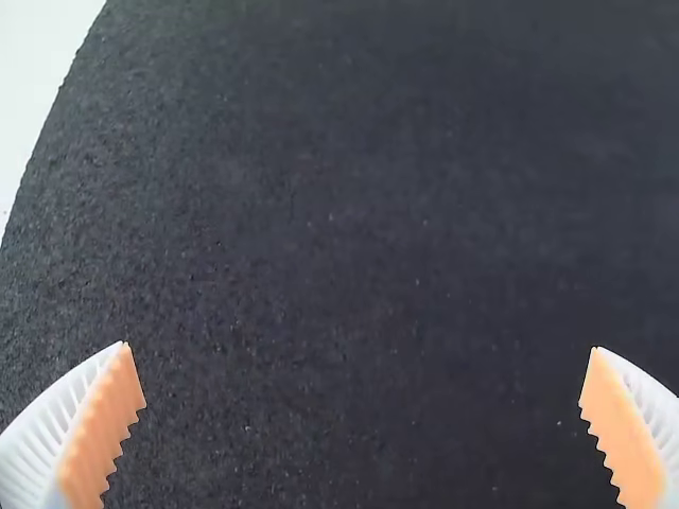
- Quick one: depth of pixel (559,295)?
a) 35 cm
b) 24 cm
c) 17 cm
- b)
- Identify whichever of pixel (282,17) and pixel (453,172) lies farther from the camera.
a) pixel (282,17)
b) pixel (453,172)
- a)
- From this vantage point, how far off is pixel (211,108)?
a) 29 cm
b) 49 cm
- a)
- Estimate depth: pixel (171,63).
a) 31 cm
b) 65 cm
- a)
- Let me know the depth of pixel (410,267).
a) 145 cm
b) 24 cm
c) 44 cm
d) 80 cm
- b)
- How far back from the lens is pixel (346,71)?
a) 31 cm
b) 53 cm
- a)
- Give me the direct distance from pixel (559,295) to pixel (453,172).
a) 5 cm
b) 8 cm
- b)
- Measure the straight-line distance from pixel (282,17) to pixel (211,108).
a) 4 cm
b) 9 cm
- b)
